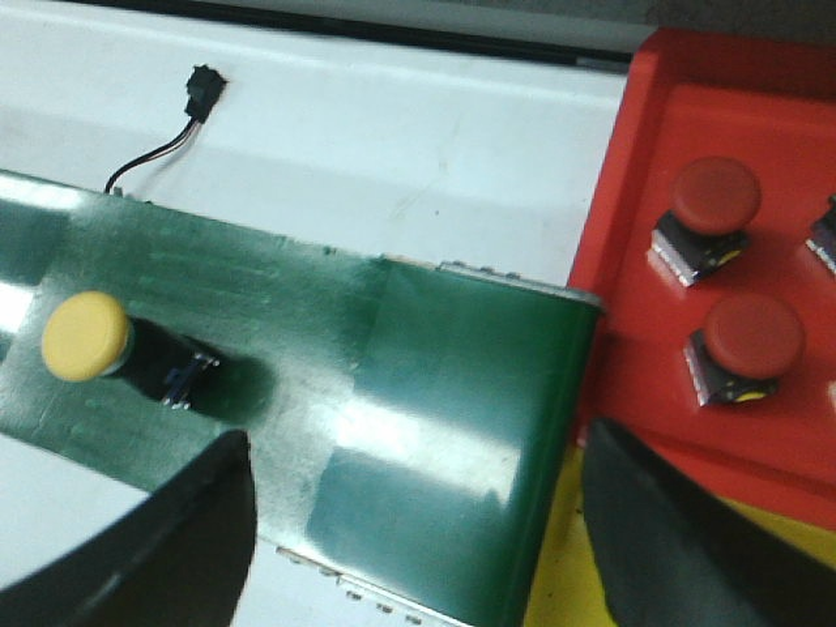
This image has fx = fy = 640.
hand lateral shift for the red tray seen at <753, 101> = Right: 7.5 in.
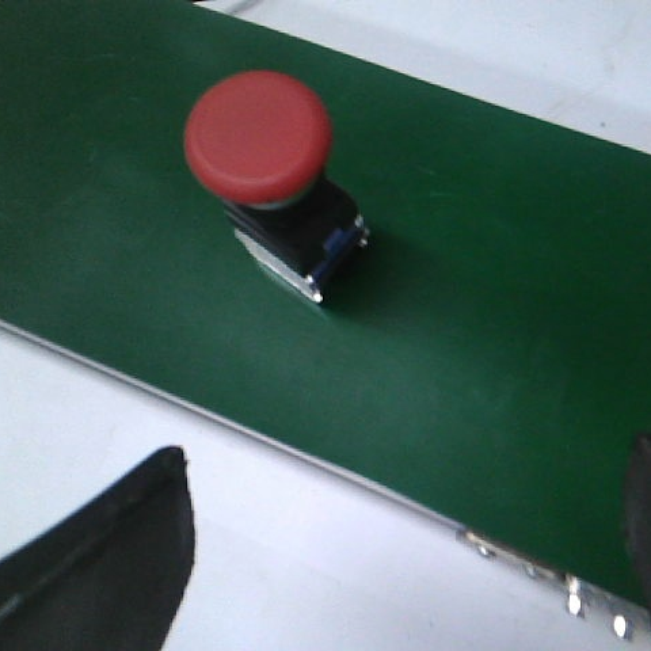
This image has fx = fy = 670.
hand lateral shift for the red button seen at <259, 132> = Left: 1.6 in.
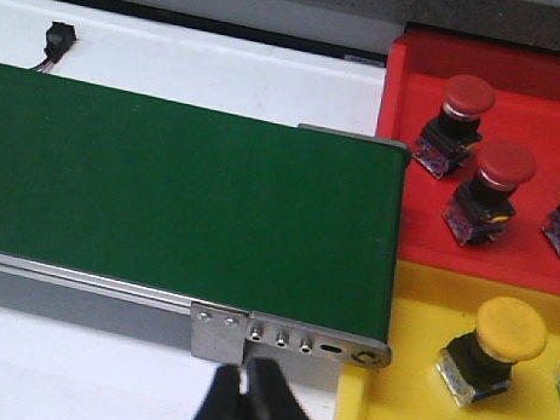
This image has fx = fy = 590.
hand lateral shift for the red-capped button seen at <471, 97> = Right: 6.2 in.
